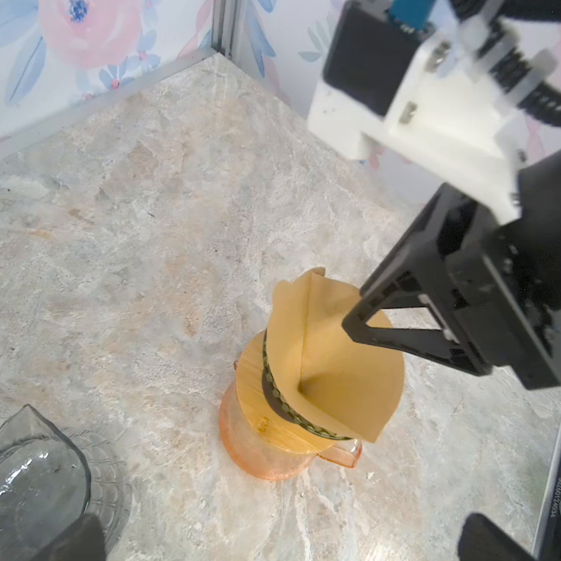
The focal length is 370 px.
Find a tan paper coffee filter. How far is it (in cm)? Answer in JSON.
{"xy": [340, 381], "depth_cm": 27.4}
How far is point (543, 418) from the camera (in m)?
0.474
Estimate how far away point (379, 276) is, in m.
0.210
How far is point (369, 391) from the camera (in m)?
0.249
